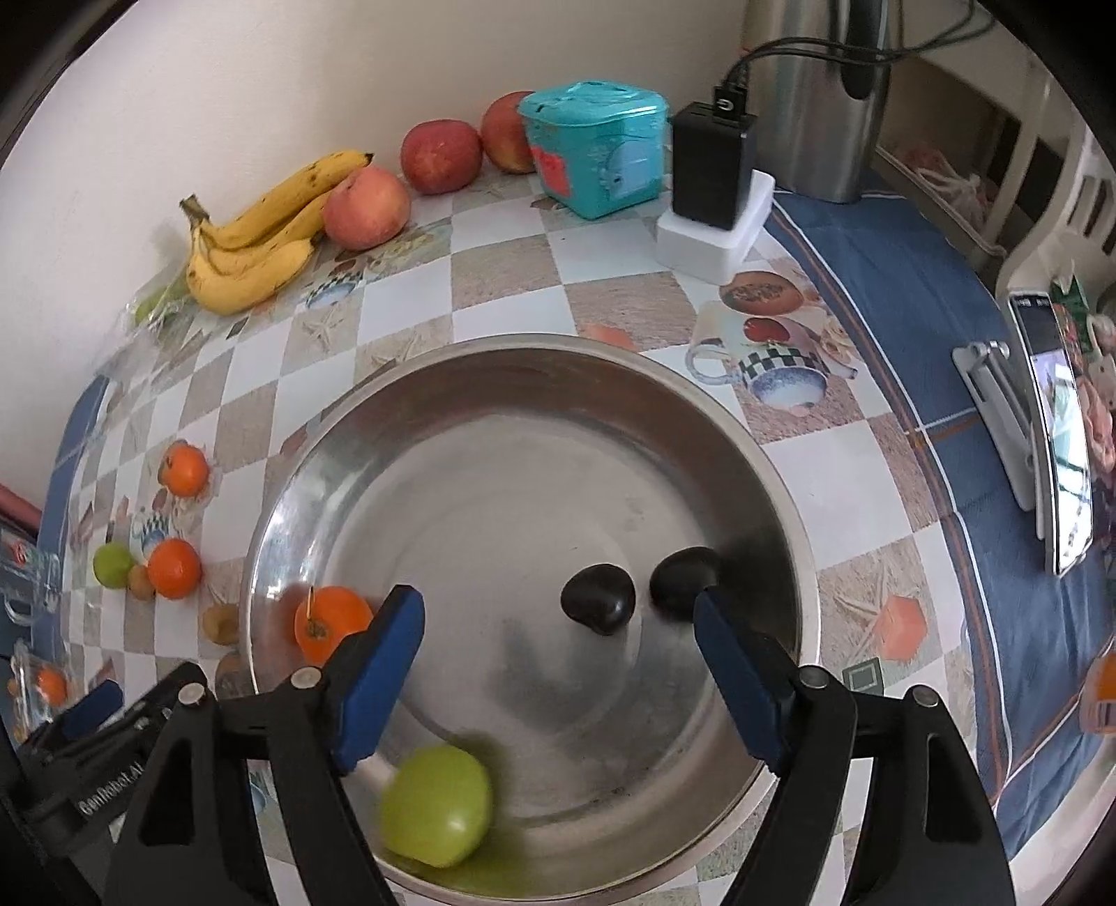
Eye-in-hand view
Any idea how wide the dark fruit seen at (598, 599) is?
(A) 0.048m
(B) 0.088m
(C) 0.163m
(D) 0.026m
D
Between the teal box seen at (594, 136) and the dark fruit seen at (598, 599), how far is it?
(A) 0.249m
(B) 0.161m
A
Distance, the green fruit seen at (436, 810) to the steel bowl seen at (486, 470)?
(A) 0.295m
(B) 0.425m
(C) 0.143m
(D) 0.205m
C
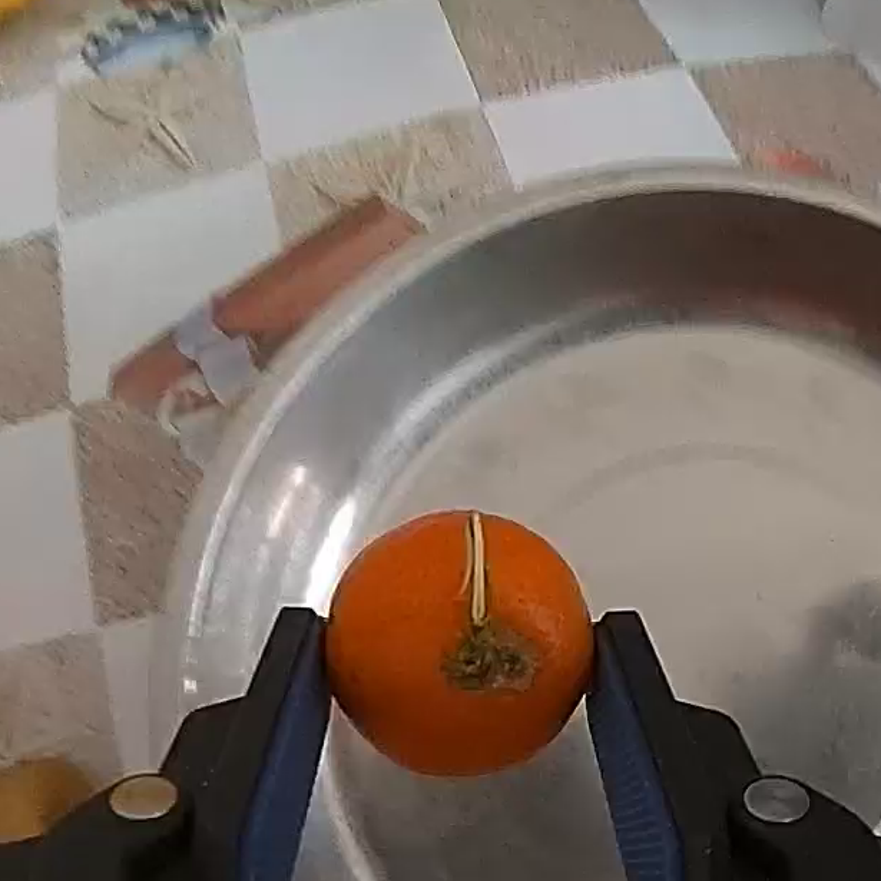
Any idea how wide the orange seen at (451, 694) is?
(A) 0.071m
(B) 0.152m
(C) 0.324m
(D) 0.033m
D
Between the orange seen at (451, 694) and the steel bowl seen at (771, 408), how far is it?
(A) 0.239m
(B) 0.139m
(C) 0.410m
B
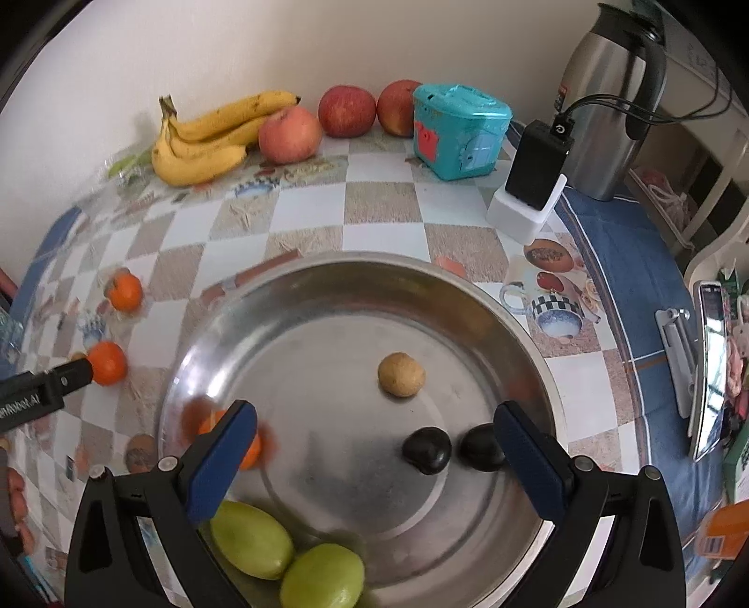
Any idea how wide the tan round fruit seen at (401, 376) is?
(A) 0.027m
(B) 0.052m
A
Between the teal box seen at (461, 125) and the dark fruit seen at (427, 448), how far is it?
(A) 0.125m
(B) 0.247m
B
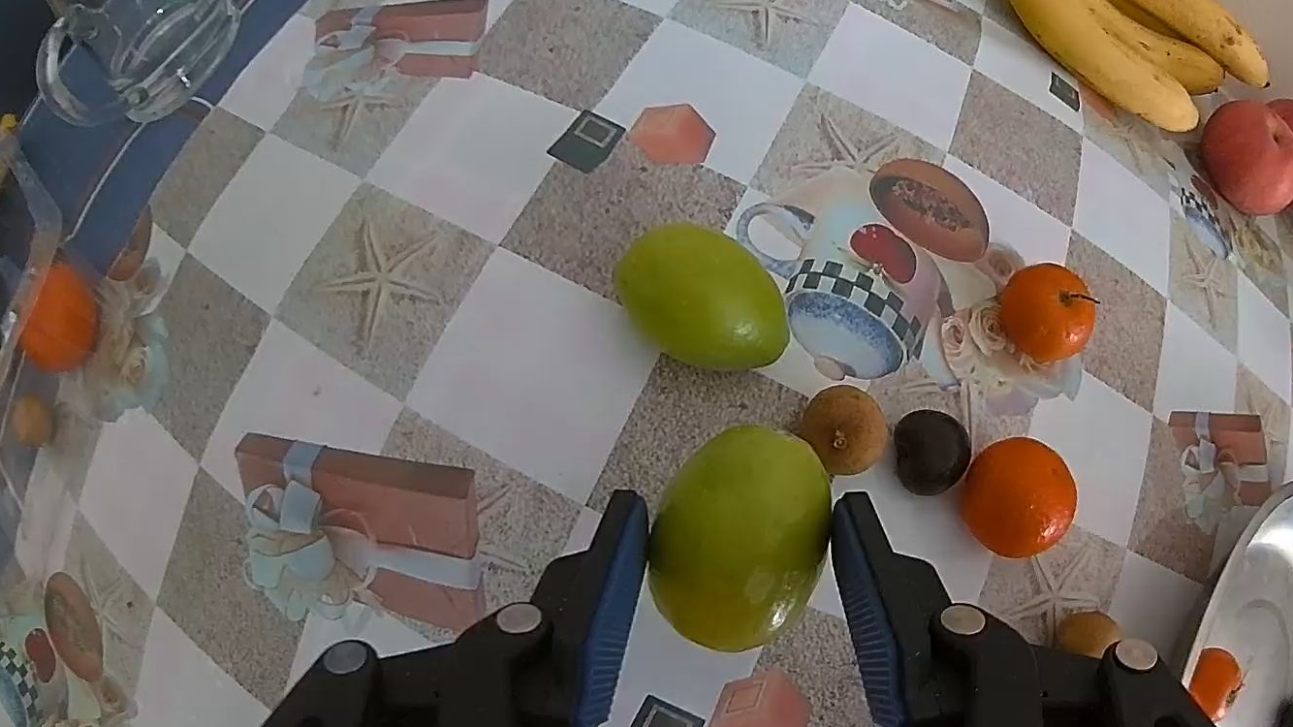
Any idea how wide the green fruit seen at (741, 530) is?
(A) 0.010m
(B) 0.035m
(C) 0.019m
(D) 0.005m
B
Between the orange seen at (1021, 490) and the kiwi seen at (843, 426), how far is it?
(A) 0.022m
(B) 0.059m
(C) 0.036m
B
